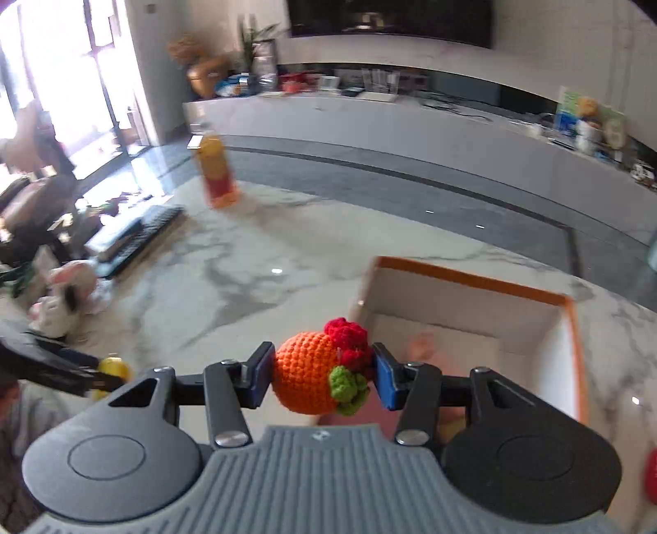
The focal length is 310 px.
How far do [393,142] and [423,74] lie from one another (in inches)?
18.87

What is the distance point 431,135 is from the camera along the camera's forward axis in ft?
4.65

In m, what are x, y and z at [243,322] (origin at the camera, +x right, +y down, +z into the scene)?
(-0.106, 0.061, 0.398)

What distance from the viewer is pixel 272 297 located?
425mm

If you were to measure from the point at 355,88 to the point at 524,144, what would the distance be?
1.00 m

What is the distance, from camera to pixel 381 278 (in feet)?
1.03

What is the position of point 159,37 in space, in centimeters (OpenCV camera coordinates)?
(-134.6, -195.6, 166.8)

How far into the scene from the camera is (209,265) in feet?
1.58

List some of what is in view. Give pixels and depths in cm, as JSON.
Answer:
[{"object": "orange crocheted fruit", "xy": [312, 377], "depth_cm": 11.2}, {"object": "orange box", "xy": [473, 279], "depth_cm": 27.2}]

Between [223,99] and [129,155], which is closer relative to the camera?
[223,99]

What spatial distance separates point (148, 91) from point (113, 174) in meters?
0.75

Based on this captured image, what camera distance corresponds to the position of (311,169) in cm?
155.2

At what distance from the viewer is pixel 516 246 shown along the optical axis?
1040mm

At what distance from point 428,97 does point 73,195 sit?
6.842ft

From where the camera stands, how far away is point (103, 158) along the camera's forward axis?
79.69 inches

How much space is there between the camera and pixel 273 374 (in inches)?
4.65

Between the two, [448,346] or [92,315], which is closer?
[448,346]

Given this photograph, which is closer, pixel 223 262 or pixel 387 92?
pixel 223 262
